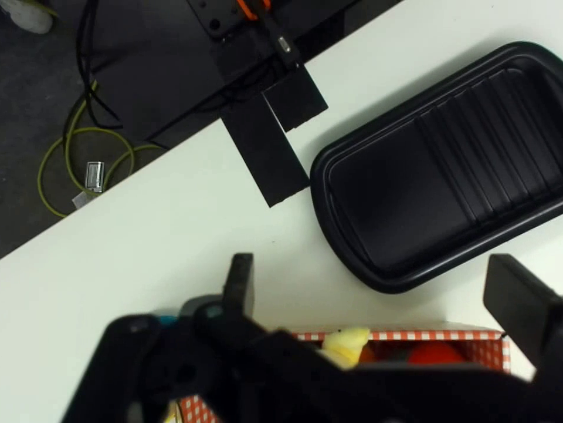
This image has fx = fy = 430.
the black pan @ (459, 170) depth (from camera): 16.1 inches
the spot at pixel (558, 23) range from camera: 15.5 inches
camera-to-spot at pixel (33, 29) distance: 53.9 inches
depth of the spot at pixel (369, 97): 16.7 inches
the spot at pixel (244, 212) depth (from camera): 17.8 inches
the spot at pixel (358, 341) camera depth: 12.6 inches
